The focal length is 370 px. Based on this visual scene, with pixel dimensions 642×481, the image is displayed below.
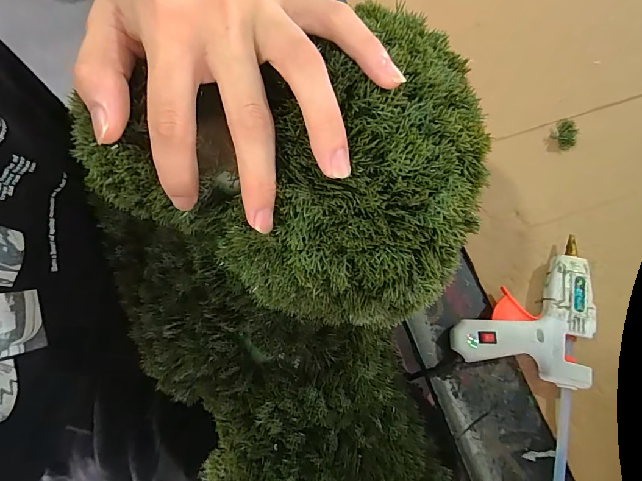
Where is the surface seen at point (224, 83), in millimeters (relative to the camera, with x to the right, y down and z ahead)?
(-42, -68, 161)

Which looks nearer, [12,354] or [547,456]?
[12,354]

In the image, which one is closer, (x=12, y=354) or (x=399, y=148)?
(x=399, y=148)

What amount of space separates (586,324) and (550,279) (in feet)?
0.152

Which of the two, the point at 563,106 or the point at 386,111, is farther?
the point at 563,106

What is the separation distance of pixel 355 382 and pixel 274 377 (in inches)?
2.58

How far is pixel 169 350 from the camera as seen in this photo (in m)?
0.302

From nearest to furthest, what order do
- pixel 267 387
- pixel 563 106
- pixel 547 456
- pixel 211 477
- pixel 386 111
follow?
1. pixel 386 111
2. pixel 267 387
3. pixel 547 456
4. pixel 211 477
5. pixel 563 106

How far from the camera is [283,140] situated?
0.574 feet

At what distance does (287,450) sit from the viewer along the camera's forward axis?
0.946 ft

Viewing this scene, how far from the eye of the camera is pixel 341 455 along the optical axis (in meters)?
0.282

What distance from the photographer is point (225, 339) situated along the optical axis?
28.5cm

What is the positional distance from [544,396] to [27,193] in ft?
1.563

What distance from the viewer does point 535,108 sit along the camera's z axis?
431mm

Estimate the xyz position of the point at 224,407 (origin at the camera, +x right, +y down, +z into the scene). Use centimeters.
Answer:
(-8.0, 13.9, 30.7)

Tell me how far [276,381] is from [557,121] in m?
0.411

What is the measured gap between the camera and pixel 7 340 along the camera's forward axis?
0.939 ft

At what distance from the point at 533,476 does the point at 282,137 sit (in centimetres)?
34.4

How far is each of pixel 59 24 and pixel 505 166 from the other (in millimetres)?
2052

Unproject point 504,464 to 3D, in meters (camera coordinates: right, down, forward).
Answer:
(0.156, 0.191, 0.316)

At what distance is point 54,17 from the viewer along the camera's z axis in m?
1.633

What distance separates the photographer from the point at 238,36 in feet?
0.513

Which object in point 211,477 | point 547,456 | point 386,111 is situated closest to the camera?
point 386,111
